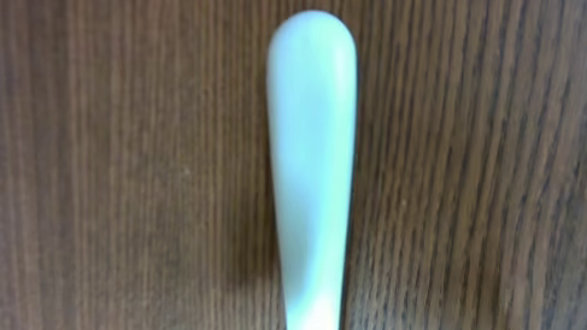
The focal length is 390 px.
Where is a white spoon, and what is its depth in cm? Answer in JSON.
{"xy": [312, 52], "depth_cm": 9.2}
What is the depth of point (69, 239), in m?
0.12
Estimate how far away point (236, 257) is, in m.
0.11
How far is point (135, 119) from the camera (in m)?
0.11
